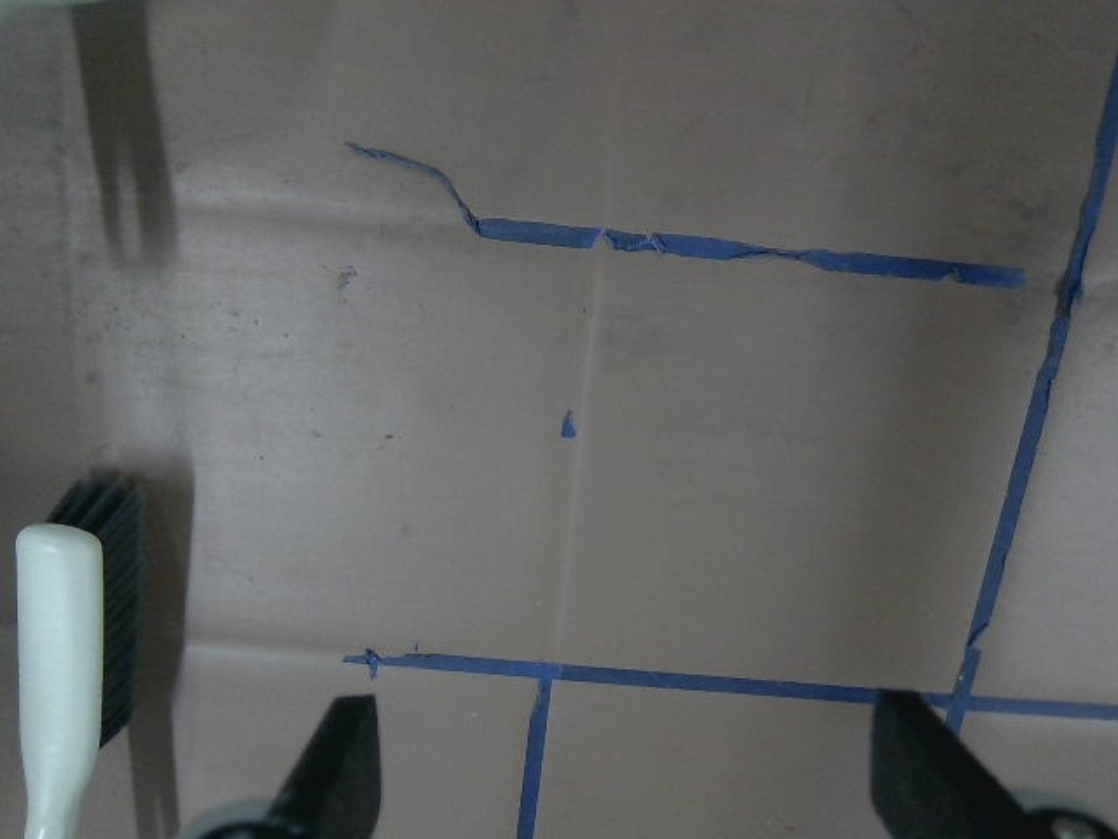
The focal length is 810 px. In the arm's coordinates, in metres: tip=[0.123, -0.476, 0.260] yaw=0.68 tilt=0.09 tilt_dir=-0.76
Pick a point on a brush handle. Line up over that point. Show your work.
Brush handle: at (60, 560)
Spot straight below the gripper: (580, 429)
Offset right in the picture: about -0.243 m
Offset up in the picture: about -0.044 m
Picture right, in the arm's axes = (cos(yaw), sin(yaw)) = (cos(0.68), sin(0.68)) = (0.778, 0.629)
Picture up, in the arm's axes = (-sin(yaw), cos(yaw)) = (-0.629, 0.778)
Move = offset right * picture right + offset up * picture up = -0.243 * (0.778, 0.629) + (-0.044) * (-0.629, 0.778) = (-0.161, -0.187) m
Goal = tip + move = (0.123, -0.476) + (-0.161, -0.187) = (-0.038, -0.663) m
Distance to move = sqrt((-0.161)^2 + (-0.187)^2) = 0.247 m
Lined up before moving (within 0.02 m)? 0.247 >= 0.02, so no
